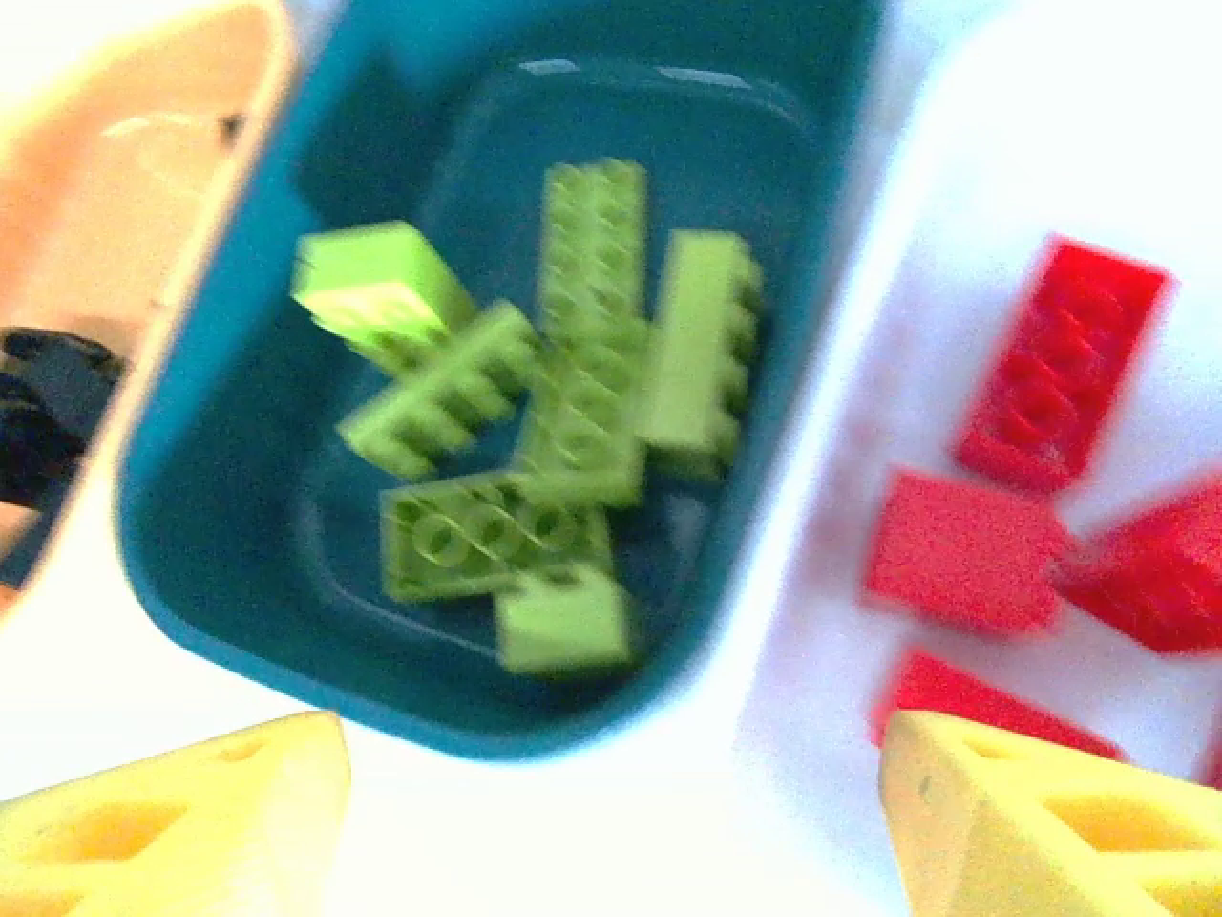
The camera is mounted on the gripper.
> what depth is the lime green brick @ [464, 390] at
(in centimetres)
Depth: 22.5 cm.
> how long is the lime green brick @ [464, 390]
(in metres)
Estimated 0.063 m.
